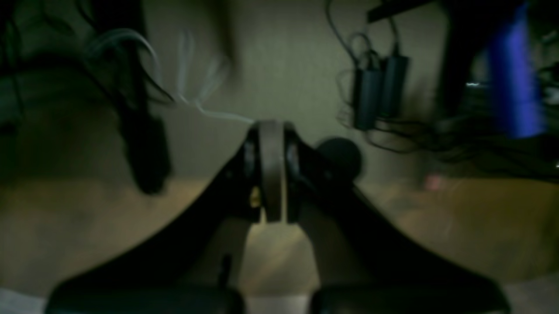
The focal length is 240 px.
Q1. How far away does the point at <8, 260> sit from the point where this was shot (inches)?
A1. 11.4 inches

